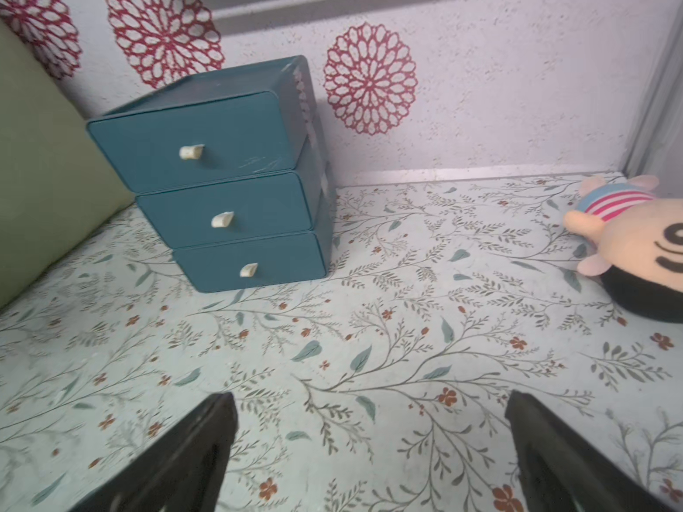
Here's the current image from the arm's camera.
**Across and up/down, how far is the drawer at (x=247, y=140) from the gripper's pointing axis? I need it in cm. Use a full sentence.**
The in-plane displacement from the gripper axis to the drawer at (x=247, y=140) amounts to 12 cm to the left and 5 cm up.

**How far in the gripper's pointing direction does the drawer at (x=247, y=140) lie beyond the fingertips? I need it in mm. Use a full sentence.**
Projected onto the approach axis, the distance from the fingertips to the drawer at (x=247, y=140) comes to 236 mm.

